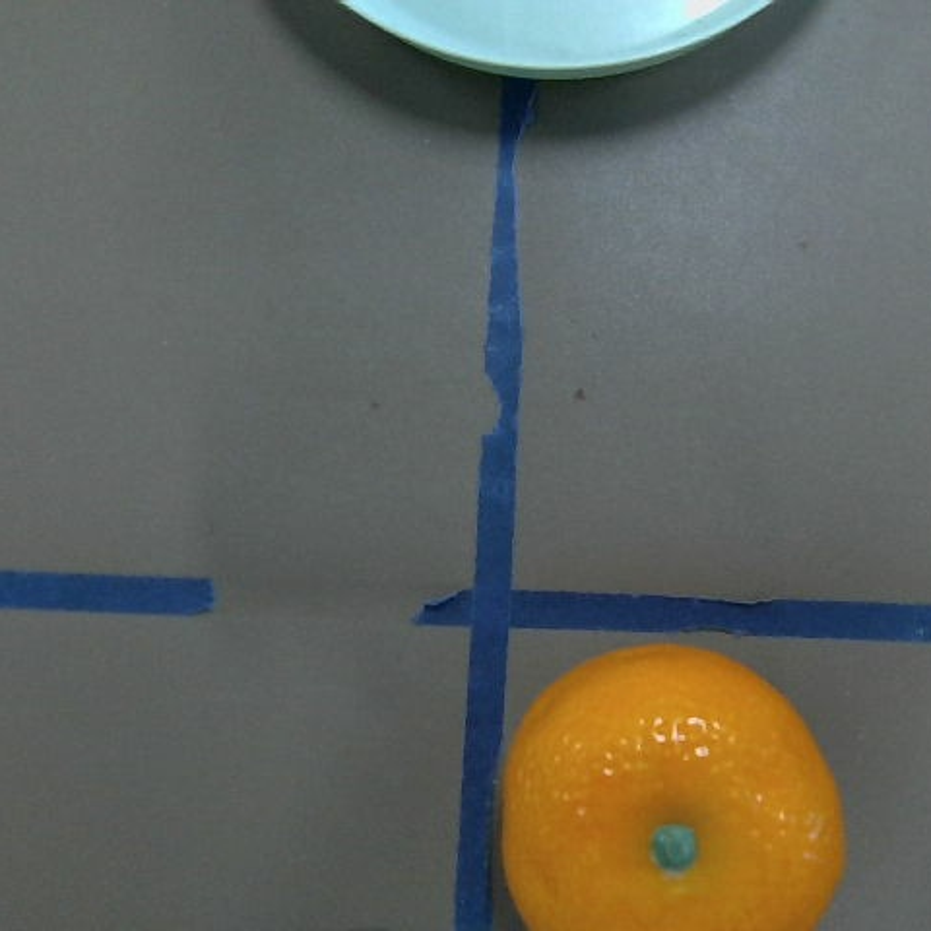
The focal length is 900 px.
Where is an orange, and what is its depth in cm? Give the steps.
Pixel: (670, 800)
Endpoints: (503, 787), (834, 787)
Size in the image = 834 - 503 = 331 px
Real size ≈ 7.0 cm
Depth = focal length * real size / size in the image = 900 * 7.0 / 331 = 19.0 cm
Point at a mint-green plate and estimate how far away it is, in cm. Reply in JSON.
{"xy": [505, 37], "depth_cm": 24.2}
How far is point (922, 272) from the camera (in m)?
0.245
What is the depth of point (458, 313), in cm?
24.3
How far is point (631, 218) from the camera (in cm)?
24.6
